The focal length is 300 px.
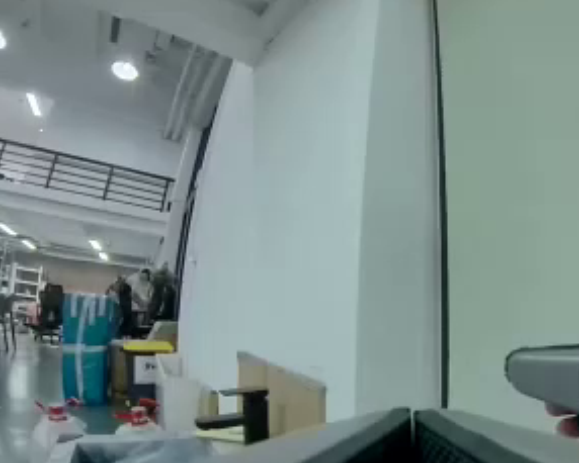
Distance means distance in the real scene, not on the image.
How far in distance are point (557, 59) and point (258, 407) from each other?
3.398ft

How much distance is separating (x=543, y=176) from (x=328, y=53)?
88.7cm

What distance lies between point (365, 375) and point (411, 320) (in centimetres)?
16.4

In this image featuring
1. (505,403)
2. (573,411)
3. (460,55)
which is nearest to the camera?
(573,411)

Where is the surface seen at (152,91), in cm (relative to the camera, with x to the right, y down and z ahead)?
(-275.8, -265.5, 600.9)

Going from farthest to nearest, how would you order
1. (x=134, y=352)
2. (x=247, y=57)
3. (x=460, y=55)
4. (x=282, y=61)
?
(x=134, y=352)
(x=247, y=57)
(x=282, y=61)
(x=460, y=55)

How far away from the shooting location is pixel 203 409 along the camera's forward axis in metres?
1.422

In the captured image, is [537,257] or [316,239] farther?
[316,239]

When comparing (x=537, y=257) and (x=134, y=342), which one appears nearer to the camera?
(x=537, y=257)

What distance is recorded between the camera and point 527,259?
0.447 meters

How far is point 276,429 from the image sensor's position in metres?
0.706

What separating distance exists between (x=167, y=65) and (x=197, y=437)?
654.8 centimetres

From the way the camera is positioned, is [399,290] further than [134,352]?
No

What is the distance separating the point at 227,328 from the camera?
130.7cm

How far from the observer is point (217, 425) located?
599mm

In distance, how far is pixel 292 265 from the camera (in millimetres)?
846

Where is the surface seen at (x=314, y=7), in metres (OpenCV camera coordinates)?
(0.046, -1.138, 1.425)

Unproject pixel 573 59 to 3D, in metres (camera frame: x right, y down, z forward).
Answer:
(0.557, -0.405, 0.420)

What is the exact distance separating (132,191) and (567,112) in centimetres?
673.0

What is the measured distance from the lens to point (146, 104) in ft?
19.663

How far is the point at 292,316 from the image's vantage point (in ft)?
2.591

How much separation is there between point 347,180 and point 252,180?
0.820m

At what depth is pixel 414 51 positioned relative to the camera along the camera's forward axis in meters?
0.768
